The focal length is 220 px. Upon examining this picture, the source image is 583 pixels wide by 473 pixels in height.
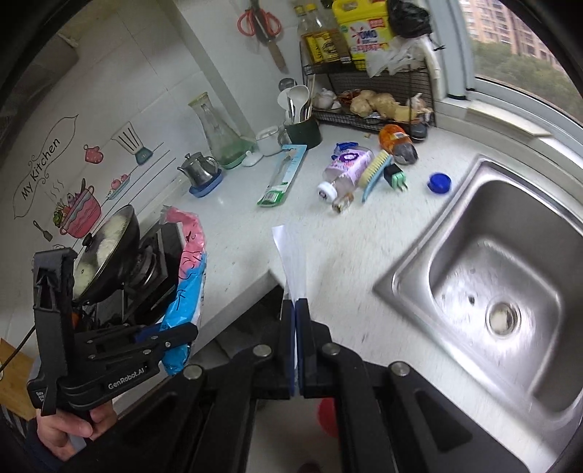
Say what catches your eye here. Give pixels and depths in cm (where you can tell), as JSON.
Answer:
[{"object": "steel sink", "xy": [502, 277]}, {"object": "green-white wrapper", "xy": [282, 175], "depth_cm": 48.3}, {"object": "pan", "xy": [105, 251], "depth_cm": 36.8}, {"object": "blue cap", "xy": [440, 181], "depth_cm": 30.9}, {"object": "tipped bottle", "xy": [344, 169], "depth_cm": 36.1}]

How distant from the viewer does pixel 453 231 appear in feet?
0.926

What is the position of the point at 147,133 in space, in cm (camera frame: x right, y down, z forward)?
(-47.6, -37.7, 53.6)

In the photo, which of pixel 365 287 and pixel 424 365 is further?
pixel 365 287

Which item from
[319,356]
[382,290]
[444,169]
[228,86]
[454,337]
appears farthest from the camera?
[228,86]

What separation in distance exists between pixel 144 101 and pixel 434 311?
2.880ft

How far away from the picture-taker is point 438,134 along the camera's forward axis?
1.344ft

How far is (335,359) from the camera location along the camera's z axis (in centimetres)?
7.4

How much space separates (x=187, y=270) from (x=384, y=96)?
53.9cm

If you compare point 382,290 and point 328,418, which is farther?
point 328,418

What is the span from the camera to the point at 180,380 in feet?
0.198

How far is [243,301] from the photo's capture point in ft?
1.208

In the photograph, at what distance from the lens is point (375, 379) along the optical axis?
0.220ft

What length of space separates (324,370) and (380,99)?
555 mm

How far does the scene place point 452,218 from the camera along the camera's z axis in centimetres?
28.2

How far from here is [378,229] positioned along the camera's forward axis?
0.324 m

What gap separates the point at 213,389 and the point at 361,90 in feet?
2.274

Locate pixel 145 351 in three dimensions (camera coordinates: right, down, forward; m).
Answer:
(-0.112, 0.078, 0.128)
